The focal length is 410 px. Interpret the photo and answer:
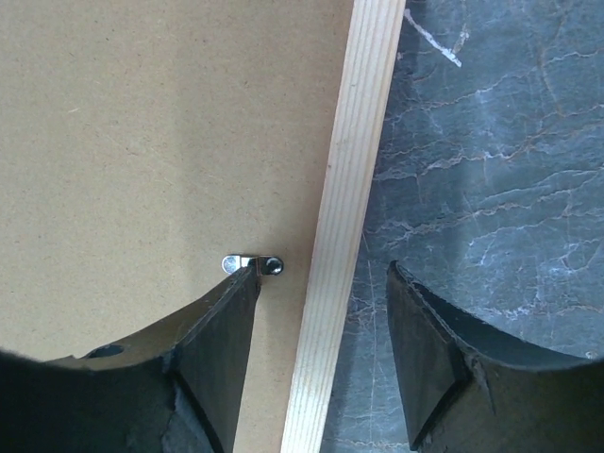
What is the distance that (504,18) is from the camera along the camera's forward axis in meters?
0.132

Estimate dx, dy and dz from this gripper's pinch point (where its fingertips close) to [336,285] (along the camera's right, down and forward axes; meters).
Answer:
(0.006, 0.005, 0.004)

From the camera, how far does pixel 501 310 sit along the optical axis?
6.02 inches

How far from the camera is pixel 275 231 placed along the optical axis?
0.513 feet

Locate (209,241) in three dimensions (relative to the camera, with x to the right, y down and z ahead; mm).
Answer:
(-36, 6, 161)

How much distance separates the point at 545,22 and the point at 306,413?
0.555 ft

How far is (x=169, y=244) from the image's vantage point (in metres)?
0.163

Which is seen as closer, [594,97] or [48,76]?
[594,97]

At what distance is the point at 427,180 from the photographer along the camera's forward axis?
0.147 meters

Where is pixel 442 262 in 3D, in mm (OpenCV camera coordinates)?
(54, 14, 153)

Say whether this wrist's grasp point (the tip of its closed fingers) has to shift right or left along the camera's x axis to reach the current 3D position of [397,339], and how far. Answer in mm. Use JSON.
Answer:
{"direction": "right", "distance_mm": 23}

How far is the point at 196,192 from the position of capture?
6.17 inches

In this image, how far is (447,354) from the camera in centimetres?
7.4

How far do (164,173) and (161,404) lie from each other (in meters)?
0.107

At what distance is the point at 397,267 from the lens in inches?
5.38

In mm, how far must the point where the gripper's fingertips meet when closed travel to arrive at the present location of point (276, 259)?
19

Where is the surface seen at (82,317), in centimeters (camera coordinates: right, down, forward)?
(-9.1, 3.8, 17.5)

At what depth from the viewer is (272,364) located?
0.169 metres

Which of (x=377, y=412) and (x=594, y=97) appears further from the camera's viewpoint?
(x=377, y=412)

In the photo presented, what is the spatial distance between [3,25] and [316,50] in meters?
0.114

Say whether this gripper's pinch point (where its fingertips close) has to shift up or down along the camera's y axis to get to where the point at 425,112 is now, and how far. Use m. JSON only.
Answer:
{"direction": "up", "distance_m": 0.058}

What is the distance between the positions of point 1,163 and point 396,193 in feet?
0.500

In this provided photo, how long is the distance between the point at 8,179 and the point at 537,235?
8.00 inches

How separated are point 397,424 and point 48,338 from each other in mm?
154

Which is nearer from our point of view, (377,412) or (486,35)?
(486,35)
